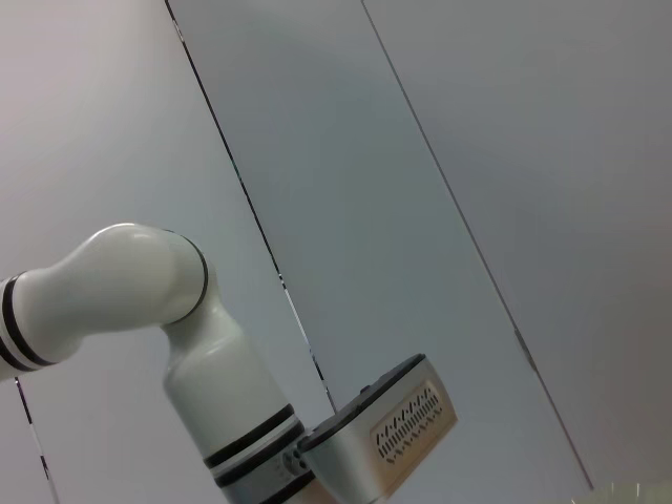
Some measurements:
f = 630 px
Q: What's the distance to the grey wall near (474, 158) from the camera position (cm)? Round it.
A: 70 cm
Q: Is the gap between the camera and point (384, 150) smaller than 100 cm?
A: Yes
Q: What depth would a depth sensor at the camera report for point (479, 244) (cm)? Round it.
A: 72 cm
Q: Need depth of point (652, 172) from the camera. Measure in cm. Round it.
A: 55 cm
